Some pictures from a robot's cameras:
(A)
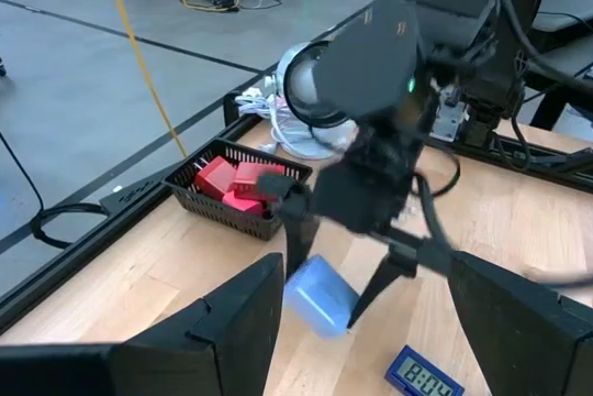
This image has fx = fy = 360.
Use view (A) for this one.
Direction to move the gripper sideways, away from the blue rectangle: left.
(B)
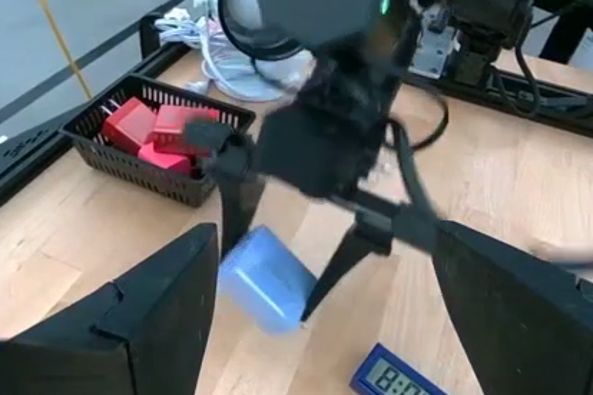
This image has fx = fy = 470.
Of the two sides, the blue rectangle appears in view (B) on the right.
